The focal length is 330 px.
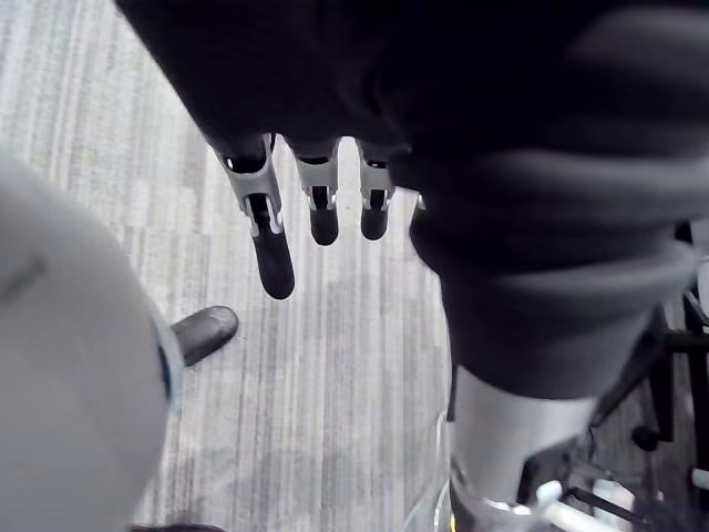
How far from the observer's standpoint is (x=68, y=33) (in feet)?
1.70

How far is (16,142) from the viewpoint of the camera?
1.587 feet

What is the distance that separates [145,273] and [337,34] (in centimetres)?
59.8

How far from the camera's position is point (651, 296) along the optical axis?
0.199ft

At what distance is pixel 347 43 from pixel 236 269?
23.10 inches

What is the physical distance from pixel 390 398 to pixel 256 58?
0.72 meters

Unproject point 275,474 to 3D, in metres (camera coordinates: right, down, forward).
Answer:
(-0.157, 0.351, 0.606)

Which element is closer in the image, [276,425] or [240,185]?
[240,185]

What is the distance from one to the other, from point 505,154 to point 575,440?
7.8 centimetres

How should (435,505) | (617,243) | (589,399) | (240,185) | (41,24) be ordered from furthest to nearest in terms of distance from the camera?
(435,505), (41,24), (240,185), (589,399), (617,243)

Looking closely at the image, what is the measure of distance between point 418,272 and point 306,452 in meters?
0.43

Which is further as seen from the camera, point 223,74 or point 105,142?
point 105,142

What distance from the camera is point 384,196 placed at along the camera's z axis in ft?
0.54

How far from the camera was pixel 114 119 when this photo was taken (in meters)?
0.54

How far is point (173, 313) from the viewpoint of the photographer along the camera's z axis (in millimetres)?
558

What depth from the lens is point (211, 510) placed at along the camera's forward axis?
55.8 centimetres

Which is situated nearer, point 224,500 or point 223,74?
point 223,74

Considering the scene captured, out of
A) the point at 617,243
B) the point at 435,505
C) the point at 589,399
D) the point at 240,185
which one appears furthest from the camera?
the point at 435,505

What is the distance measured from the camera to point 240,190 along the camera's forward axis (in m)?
0.13

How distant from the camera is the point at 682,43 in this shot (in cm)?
4.5

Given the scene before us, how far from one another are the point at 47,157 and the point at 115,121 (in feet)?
0.36

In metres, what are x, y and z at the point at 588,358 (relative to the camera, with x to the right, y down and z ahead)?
(0.045, 0.016, 0.066)

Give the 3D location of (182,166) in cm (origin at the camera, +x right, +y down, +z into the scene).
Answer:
(-30.6, -19.0, 57.0)
